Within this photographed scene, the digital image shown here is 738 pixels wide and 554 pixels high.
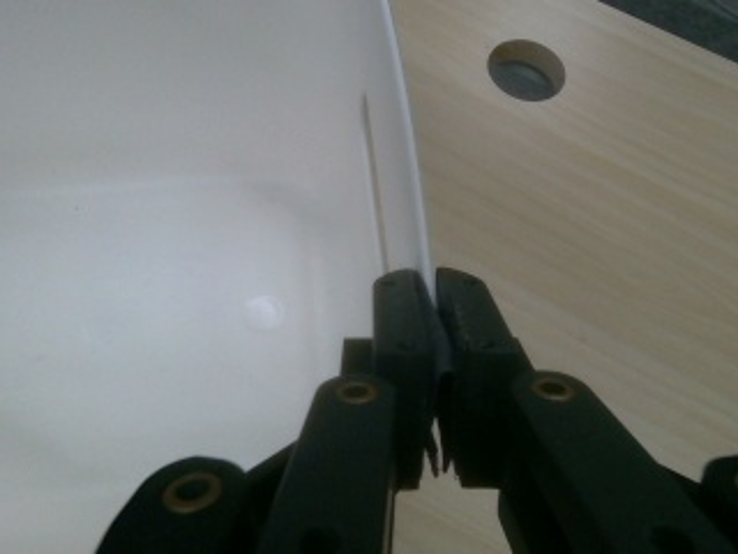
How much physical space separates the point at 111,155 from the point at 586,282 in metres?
0.251

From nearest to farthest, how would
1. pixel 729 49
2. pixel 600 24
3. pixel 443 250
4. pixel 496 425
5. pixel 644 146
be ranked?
pixel 496 425
pixel 443 250
pixel 644 146
pixel 600 24
pixel 729 49

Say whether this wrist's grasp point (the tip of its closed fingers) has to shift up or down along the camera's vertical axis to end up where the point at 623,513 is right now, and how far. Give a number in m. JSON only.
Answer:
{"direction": "down", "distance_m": 0.017}

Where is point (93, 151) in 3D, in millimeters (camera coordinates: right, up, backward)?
(-137, 63, -250)

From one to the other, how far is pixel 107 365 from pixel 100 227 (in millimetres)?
68

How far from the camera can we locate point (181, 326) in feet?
0.785

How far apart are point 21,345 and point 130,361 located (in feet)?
0.167

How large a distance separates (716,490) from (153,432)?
0.733 feet

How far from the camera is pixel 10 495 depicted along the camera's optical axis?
0.215 meters

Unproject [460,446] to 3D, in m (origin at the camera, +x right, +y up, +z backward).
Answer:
(0.015, -0.027, -0.080)

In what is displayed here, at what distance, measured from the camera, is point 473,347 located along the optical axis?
7.8 centimetres

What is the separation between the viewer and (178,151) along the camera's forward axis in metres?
0.252

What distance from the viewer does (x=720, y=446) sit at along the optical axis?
9.22 inches

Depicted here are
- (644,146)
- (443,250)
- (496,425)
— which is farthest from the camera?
(644,146)

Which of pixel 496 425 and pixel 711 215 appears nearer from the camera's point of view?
pixel 496 425

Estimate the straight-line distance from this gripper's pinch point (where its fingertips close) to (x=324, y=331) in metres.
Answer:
0.130

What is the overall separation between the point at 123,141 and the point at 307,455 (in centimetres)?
24.0

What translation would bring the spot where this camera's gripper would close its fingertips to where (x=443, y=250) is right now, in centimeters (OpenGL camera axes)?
(2.9, 2.1, -15.3)

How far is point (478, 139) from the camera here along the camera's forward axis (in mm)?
291

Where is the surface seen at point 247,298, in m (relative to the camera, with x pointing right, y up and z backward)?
(-0.058, -0.011, -0.243)

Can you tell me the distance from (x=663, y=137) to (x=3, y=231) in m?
0.364

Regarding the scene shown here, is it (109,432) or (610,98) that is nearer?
(109,432)

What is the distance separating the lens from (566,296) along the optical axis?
0.258 meters

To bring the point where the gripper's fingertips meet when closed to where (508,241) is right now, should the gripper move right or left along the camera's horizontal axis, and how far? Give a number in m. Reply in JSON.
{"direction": "right", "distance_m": 0.064}

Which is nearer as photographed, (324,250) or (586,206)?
(324,250)

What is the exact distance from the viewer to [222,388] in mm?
233

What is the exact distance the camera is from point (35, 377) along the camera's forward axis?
23.2 centimetres
